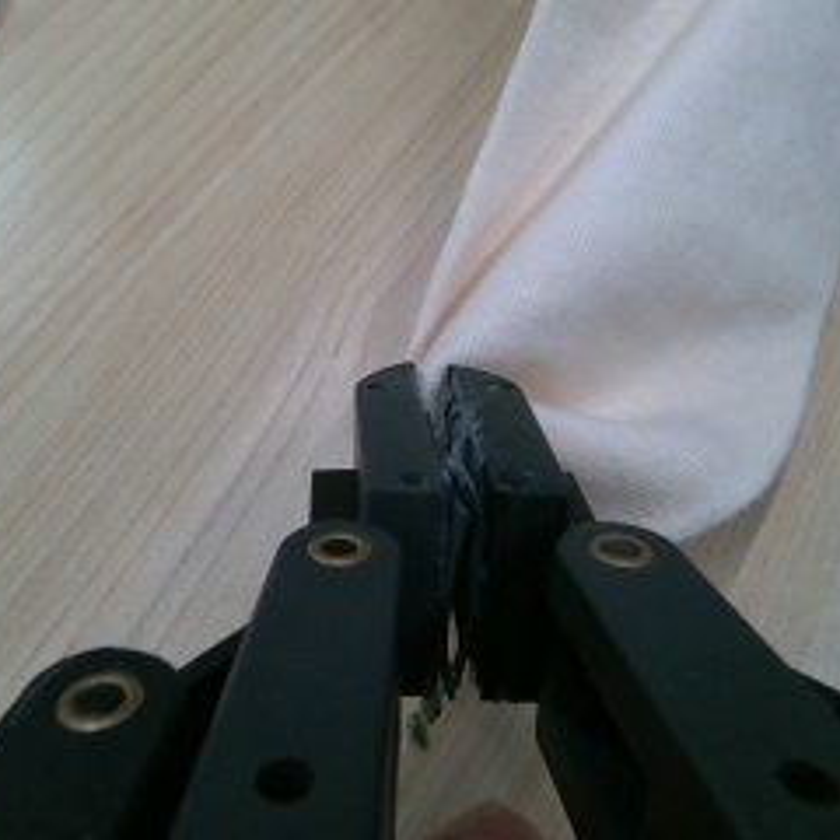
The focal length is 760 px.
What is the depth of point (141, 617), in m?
0.111
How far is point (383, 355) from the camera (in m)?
0.129
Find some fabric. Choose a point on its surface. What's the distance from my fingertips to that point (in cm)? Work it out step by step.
Where the fingertips would meet: pixel (426, 463), depth ~ 11.2 cm
Fabric: pixel (638, 271), depth ~ 11.0 cm
Forward = object depth - fingertip depth = 11.0 - 11.2 = -0.2 cm
Right of the fingertips ~ 3.1 cm
Down from the fingertips ~ -2.8 cm
Distance = sqrt(forward**2 + right**2 + down**2) = sqrt((-0.2)**2 + 3.1**2 + (-2.8)**2) = 4.2 cm
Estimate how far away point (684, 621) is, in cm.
6.1
